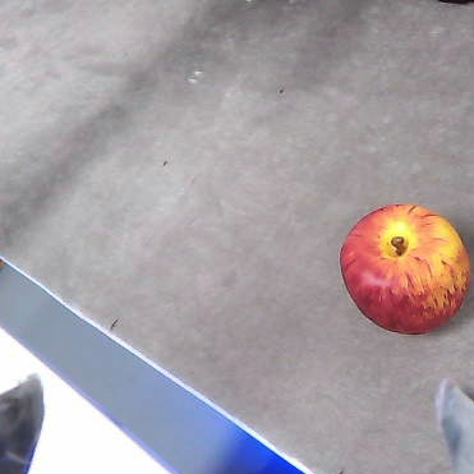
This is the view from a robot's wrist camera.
- Is the apple located at (404, 257) beyond where the jaws end up after a 90 millimetres advance along their pointing direction?
- Yes.
- Should the end effector go left or right so it's aligned with the apple located at (404, 257)?
- Right.
